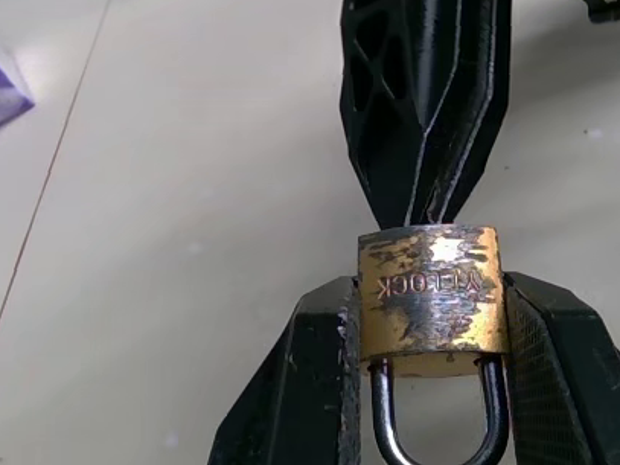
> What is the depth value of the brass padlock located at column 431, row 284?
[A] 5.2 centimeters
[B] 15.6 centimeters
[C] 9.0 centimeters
[C] 9.0 centimeters
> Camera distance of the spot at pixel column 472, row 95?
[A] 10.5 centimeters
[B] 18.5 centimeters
[A] 10.5 centimeters
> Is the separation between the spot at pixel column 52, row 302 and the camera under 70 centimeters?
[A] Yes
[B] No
[A] Yes
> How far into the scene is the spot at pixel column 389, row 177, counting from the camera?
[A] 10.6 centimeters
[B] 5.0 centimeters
[A] 10.6 centimeters
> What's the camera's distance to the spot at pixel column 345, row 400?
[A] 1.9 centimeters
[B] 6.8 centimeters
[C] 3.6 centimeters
[B] 6.8 centimeters
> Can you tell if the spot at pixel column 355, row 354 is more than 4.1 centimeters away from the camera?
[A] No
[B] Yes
[B] Yes
